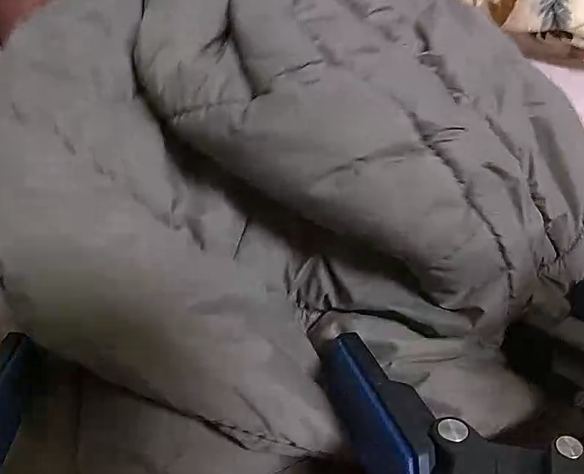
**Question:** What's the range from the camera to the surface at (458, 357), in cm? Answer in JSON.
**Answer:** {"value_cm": 12.3}

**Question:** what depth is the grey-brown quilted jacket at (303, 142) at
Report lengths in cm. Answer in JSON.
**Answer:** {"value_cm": 11.2}

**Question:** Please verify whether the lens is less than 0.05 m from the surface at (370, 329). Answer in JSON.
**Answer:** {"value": false}

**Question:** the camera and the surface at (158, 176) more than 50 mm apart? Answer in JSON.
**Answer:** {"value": true}

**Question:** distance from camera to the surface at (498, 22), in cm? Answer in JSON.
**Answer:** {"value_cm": 38.6}

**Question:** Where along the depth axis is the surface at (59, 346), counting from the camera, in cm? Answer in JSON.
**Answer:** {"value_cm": 9.3}

